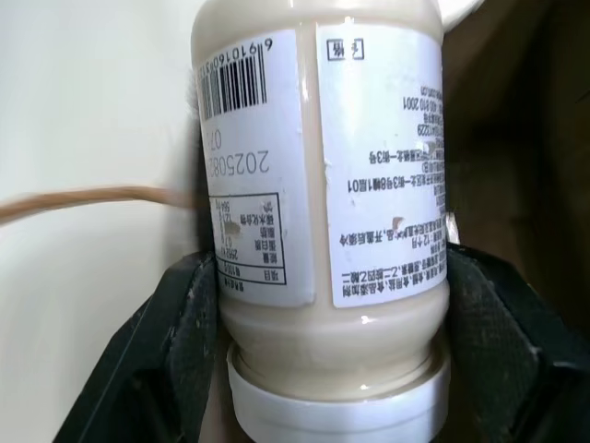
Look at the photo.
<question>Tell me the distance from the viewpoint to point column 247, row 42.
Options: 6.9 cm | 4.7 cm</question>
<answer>6.9 cm</answer>
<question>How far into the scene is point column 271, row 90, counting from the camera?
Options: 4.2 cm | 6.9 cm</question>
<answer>6.9 cm</answer>
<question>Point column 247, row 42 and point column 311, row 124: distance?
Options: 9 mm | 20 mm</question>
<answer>20 mm</answer>
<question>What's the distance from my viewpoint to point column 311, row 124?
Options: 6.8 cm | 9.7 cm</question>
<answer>6.8 cm</answer>
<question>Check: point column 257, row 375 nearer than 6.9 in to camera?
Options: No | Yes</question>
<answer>Yes</answer>
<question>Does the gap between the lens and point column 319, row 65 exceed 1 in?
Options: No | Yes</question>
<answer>Yes</answer>
